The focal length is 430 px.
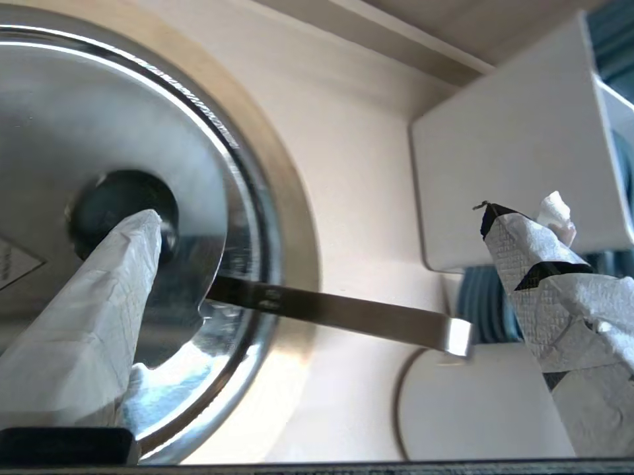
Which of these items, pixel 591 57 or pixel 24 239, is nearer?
pixel 24 239

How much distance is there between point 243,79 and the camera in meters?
0.29

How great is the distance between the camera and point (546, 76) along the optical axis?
11.39 inches

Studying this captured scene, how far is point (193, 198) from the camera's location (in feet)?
0.80

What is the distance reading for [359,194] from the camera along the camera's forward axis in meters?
0.34

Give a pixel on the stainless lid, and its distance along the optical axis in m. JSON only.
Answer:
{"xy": [61, 164], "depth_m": 0.207}

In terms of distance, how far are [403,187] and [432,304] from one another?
0.10 m

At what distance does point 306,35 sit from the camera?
33.8 centimetres

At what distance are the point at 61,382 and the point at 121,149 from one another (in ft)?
0.62

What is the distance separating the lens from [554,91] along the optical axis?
0.28 meters

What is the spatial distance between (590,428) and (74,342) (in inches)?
3.68

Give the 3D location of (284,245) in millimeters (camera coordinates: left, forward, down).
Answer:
(21, 274, 5)

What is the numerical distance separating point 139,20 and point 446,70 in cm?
30.6

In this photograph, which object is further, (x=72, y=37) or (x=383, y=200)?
(x=383, y=200)

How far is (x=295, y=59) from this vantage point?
325mm

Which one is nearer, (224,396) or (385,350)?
(224,396)

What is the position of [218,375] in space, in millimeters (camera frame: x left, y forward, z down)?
(55, 232, 76)

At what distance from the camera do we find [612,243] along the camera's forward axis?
0.25m
